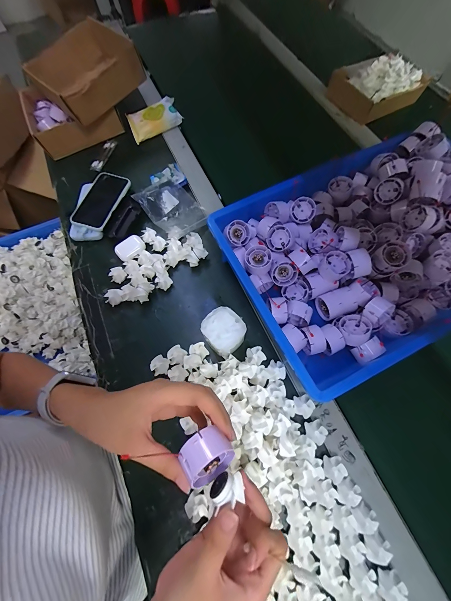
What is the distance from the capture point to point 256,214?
1.620 ft

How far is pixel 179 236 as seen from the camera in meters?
0.516

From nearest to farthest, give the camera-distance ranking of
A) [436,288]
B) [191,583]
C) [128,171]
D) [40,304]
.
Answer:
[191,583]
[436,288]
[128,171]
[40,304]

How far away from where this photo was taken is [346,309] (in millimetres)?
422

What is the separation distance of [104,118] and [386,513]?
3.119 feet

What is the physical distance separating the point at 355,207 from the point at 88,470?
607 millimetres

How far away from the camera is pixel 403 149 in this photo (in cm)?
52.3

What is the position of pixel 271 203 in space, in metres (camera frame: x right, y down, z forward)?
(0.091, -0.192, 0.489)

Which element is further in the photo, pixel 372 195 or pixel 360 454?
pixel 372 195

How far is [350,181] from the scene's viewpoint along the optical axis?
503 millimetres

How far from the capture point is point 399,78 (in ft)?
2.113

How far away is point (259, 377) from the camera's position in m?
0.405

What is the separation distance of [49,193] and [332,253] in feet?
4.127

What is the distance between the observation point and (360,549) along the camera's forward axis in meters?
0.324

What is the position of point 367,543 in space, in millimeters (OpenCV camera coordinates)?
(188, 323, 327)

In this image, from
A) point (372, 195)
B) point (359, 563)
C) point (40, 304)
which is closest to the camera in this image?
point (359, 563)

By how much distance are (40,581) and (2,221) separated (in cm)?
151.9

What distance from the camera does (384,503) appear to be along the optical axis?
1.147 ft

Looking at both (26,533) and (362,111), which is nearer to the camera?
(26,533)

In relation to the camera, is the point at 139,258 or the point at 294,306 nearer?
the point at 294,306

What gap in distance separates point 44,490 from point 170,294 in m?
0.324

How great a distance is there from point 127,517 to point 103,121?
83.0 centimetres

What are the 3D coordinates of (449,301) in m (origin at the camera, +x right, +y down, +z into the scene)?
(0.394, 0.001, 0.432)
